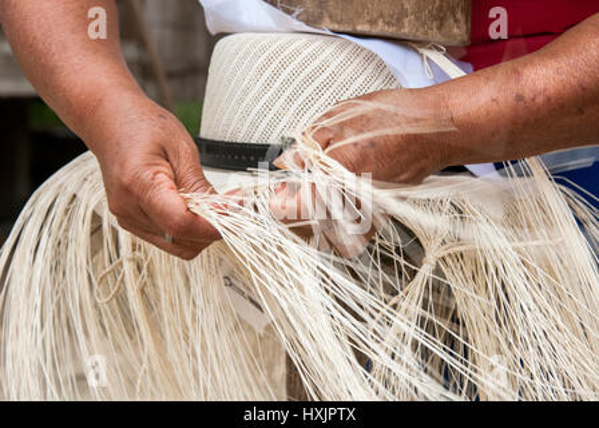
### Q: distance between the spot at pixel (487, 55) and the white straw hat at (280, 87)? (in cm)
19.7

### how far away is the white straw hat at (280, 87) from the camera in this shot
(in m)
0.984

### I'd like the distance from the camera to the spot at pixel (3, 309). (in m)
1.223

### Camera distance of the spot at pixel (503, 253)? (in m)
0.981

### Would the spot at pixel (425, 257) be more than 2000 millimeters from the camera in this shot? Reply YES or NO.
NO.

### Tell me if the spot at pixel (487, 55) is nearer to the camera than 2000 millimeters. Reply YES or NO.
YES.

